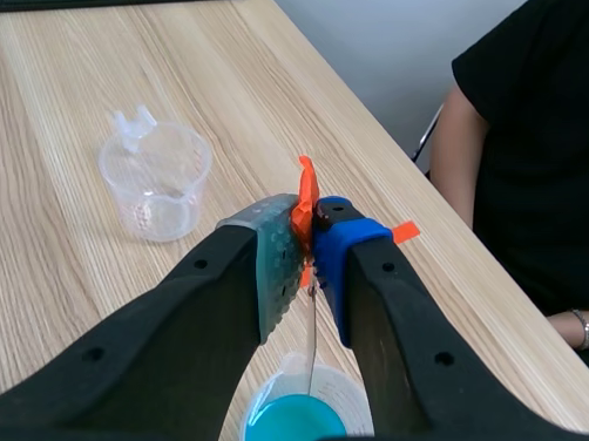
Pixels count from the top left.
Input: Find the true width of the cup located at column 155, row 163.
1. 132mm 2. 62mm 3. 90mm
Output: 3. 90mm
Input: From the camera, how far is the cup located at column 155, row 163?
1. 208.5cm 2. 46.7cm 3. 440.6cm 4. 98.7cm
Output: 2. 46.7cm
